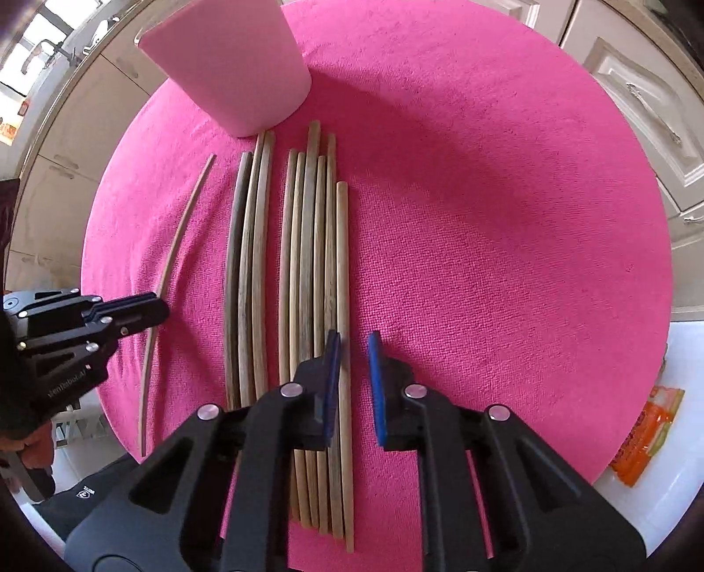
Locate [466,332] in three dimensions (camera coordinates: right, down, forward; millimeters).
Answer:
(53, 29, 118)

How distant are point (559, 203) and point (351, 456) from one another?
0.18 m

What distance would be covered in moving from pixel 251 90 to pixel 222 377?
16.9cm

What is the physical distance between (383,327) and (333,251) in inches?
1.76

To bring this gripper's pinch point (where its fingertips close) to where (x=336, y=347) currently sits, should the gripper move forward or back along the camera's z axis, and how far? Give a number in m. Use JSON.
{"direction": "back", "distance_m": 0.021}

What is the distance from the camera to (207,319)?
14.2cm

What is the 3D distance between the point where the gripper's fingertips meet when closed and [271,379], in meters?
0.05

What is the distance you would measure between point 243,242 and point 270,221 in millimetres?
19

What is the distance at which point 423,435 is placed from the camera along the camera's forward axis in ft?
0.21

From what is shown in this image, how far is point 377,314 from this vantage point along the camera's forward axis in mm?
127

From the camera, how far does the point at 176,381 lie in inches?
5.52

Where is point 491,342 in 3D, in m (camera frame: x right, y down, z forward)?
(0.066, 0.035, 0.115)

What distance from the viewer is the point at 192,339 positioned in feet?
0.47

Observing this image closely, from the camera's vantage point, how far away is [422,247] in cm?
12.8

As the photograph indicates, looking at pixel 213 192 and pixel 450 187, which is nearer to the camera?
pixel 450 187

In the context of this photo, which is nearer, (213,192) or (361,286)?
(361,286)

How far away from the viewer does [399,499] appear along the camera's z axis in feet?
0.35

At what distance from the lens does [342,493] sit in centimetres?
11.2

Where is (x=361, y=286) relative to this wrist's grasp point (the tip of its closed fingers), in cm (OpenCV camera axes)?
(0.2, -2.9, 0.1)

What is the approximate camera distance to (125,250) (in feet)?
0.55

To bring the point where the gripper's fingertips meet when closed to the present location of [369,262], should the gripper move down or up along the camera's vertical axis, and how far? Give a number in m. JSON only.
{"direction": "up", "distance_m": 0.041}

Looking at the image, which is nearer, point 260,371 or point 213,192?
point 260,371

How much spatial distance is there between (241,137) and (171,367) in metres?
0.16

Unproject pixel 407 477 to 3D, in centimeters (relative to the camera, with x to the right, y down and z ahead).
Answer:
(2.8, 10.8, 11.0)

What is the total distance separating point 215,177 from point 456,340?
0.18 metres
